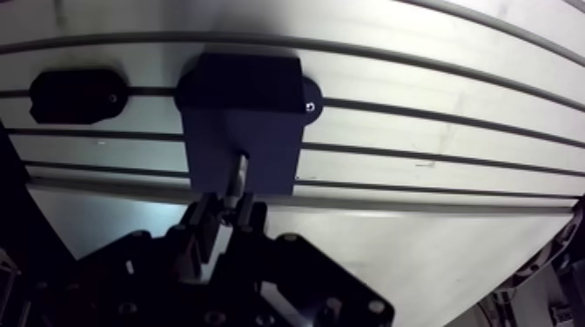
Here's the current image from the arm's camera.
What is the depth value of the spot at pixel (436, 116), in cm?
The depth is 28.3 cm.
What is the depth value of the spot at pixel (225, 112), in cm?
The depth is 18.9 cm.
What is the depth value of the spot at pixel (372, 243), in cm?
The depth is 41.1 cm.
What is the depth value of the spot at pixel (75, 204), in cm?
The depth is 34.4 cm.
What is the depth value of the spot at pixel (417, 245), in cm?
The depth is 41.9 cm.
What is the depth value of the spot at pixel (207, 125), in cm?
The depth is 19.6 cm.
